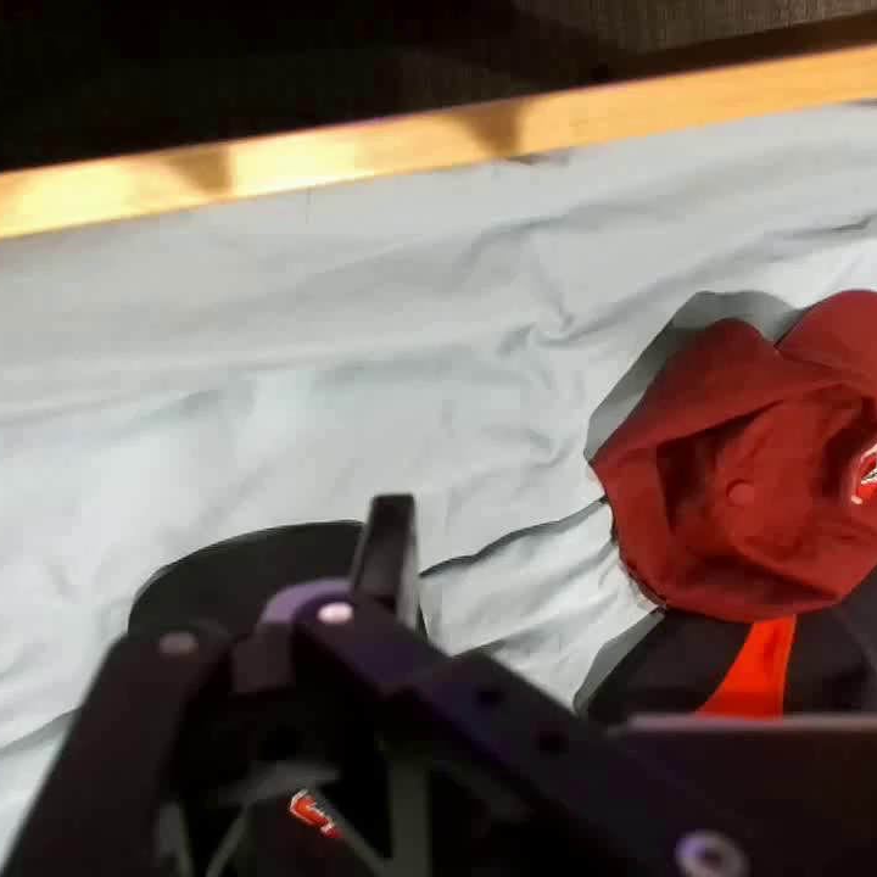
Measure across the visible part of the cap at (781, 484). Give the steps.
Physical size ≈ 17.2 cm
Edge pixels: (744, 323), (811, 609)
Size in pixels = sqrt((811 - 744)^2 + (609 - 323)^2) = 294 px
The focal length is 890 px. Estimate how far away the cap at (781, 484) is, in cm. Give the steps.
Depth = focal length * physical size / size in pixels = 890 * 17.2 / 294 = 52.1 cm
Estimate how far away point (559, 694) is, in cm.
59.3
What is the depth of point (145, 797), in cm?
8.4
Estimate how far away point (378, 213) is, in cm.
43.3
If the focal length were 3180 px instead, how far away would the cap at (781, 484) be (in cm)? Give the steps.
Depth = focal length * physical size / size in pixels = 3180 * 17.2 / 294 = 186.0 cm
